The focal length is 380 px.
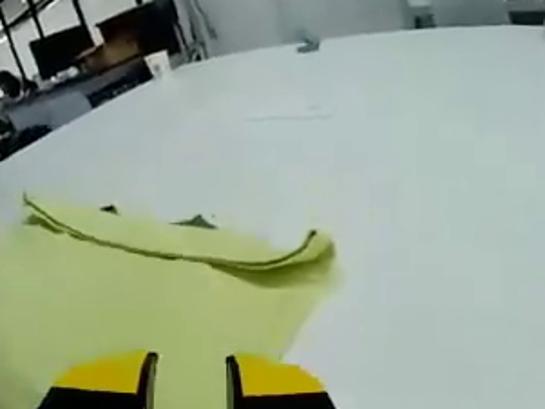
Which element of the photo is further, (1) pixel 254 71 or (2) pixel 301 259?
(1) pixel 254 71

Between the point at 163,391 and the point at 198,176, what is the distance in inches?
10.29

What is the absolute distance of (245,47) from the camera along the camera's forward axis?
2.636m

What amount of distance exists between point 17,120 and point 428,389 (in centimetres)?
336.4

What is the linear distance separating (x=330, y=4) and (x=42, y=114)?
2287 mm

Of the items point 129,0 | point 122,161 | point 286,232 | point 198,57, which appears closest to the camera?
point 286,232

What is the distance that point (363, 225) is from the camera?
0.265 meters

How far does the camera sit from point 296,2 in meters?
2.542

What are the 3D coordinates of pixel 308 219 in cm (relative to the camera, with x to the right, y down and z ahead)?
(2.7, 1.2, 28.5)

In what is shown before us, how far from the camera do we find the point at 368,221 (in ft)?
0.879

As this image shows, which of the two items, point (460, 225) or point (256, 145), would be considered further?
point (256, 145)

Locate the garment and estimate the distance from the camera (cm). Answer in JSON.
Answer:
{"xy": [118, 297], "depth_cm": 24.0}

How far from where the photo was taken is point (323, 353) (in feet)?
0.594

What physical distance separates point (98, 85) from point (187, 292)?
233.5cm

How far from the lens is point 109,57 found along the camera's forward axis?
7.347ft

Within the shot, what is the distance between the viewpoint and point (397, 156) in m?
0.340

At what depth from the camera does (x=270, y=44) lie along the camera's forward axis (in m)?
2.557

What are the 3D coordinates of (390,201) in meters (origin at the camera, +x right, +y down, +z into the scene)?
(0.090, -0.001, 0.282)

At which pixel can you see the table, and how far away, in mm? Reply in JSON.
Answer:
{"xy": [480, 198], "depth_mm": 256}
